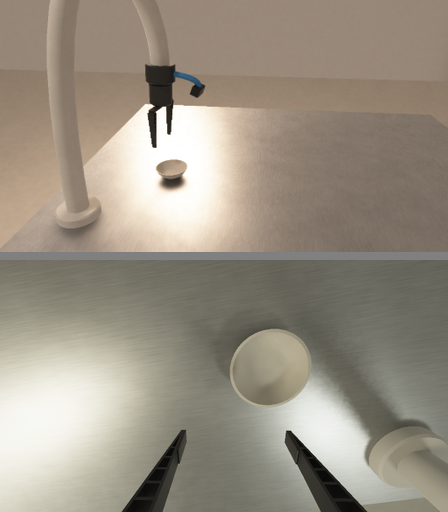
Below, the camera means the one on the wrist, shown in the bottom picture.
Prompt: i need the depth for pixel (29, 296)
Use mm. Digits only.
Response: 185

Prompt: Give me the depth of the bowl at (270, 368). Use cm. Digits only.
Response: 21.1

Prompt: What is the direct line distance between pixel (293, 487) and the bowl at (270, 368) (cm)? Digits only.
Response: 19.5

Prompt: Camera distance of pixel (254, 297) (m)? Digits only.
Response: 0.188

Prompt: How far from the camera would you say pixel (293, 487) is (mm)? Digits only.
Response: 283

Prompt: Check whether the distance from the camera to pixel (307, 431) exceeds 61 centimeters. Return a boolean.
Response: false

